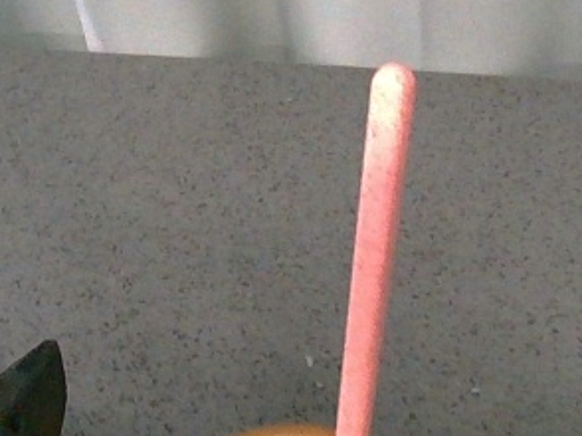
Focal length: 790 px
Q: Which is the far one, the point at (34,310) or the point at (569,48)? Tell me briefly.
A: The point at (569,48), I'd say.
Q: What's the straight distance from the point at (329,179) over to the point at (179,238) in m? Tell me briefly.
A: approx 0.084 m
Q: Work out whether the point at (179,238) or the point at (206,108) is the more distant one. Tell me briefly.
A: The point at (206,108) sits farther back.
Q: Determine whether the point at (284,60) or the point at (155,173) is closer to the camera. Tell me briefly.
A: The point at (155,173) is closer.
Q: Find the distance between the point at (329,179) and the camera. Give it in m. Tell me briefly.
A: The depth is 0.414 m.
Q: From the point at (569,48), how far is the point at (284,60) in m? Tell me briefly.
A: 0.180 m
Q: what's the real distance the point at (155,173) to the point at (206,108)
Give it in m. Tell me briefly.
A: Around 0.057 m.
